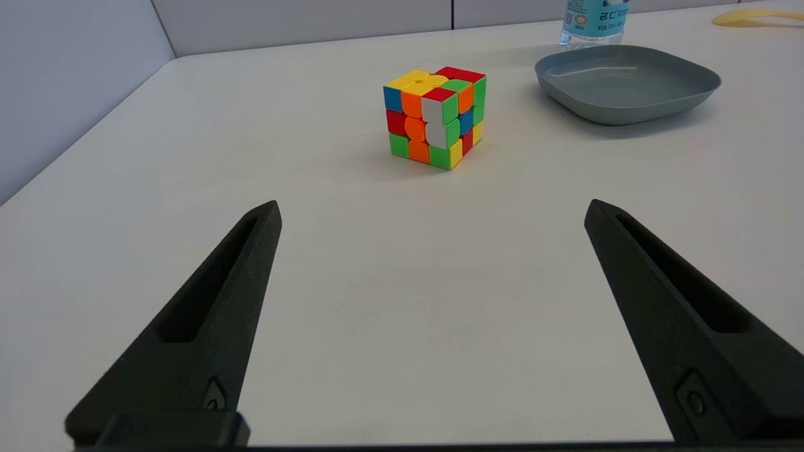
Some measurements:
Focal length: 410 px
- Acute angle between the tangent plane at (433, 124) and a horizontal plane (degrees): 87°
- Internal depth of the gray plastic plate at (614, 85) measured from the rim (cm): 2.2 cm
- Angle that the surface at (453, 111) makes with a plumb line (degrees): 1°
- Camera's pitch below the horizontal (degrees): 41°
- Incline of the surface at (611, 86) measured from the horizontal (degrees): 2°
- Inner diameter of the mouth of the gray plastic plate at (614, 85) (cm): 13.6 cm
